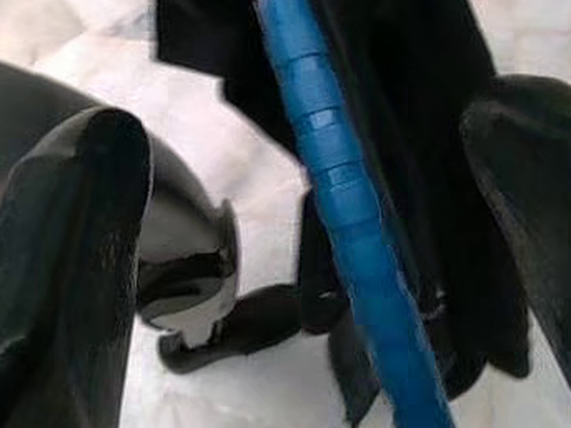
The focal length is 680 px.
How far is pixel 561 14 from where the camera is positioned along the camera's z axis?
2.778 ft

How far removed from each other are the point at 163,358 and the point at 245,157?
0.267 metres

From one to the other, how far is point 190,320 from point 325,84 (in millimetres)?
426

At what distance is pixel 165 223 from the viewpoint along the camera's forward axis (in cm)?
41.1

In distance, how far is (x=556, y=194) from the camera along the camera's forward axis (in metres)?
0.077

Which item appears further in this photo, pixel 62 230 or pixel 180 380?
pixel 180 380

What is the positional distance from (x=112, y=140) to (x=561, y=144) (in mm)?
52

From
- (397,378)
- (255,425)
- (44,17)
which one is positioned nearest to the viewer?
(397,378)

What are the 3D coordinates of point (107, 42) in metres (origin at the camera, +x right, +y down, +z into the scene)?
(-0.263, -0.253, 0.969)

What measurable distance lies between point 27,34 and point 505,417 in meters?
0.856

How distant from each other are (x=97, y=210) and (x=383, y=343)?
51 mm

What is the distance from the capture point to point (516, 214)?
90mm

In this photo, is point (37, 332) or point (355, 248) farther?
point (355, 248)

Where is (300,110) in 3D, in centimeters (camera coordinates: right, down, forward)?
(0.3, -1.7, 11.0)

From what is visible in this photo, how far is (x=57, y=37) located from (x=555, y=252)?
1037 mm

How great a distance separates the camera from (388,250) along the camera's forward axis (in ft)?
0.345

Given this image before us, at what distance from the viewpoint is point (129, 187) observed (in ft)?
0.275

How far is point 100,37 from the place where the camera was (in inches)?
38.52

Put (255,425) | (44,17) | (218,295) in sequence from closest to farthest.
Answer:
1. (218,295)
2. (255,425)
3. (44,17)

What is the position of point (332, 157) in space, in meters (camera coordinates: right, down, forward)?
(0.007, -0.009, 0.107)

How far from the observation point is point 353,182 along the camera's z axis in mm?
105

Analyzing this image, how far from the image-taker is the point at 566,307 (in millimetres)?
79

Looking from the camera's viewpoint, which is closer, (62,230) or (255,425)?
(62,230)
